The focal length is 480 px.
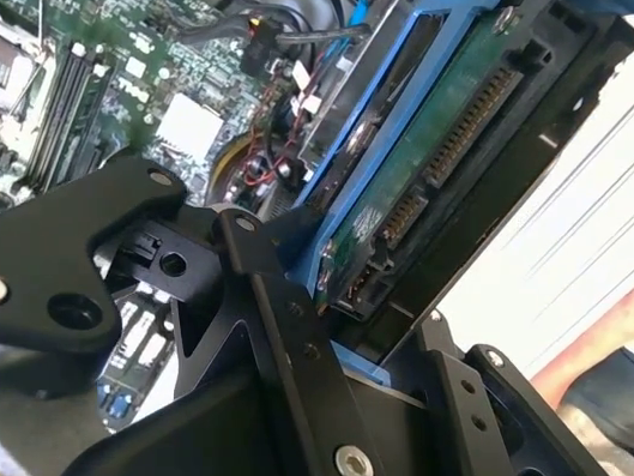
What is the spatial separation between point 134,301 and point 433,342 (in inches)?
17.69

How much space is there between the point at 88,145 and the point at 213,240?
0.389m

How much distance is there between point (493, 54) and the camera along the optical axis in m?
0.099

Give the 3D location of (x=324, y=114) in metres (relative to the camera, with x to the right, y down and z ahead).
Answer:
(0.005, -0.082, 0.318)

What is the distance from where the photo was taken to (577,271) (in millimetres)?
499

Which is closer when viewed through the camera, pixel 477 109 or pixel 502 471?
pixel 502 471

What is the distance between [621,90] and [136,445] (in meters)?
0.470

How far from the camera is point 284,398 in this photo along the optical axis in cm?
7.0

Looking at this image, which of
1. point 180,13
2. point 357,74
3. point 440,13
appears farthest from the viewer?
point 180,13

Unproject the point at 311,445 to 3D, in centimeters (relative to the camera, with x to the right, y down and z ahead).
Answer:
(-0.1, 2.8, 6.4)

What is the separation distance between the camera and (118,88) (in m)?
0.417

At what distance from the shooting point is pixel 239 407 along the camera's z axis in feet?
0.241

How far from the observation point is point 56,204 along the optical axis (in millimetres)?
86

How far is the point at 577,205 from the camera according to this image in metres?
0.456

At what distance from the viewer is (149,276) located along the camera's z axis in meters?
0.107

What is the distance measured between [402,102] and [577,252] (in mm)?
440

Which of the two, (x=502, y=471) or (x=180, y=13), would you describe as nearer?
(x=502, y=471)
